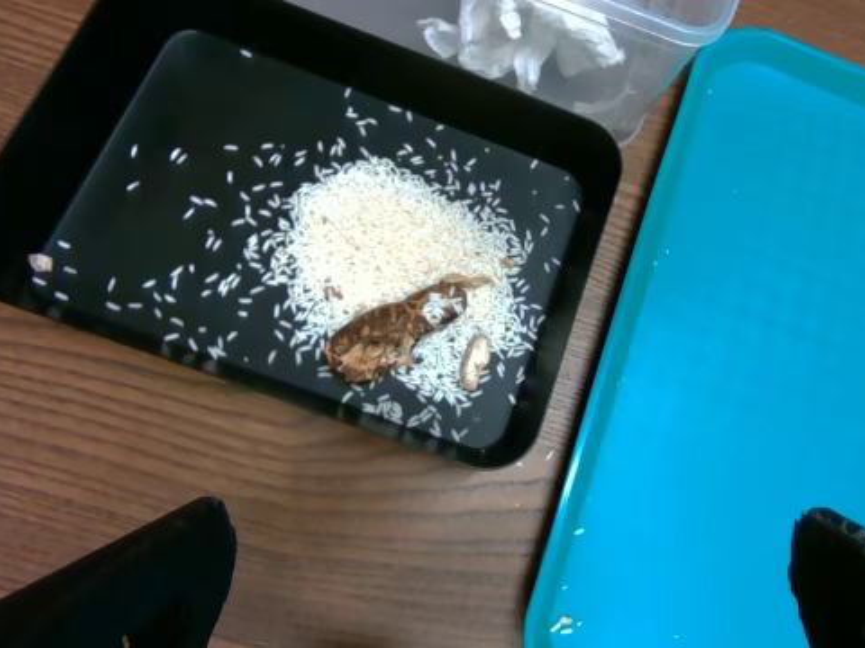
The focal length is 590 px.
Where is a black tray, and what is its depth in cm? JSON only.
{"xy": [199, 74], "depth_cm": 31.6}
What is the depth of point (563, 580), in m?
0.289
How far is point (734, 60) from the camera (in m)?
0.372
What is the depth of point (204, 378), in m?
0.286
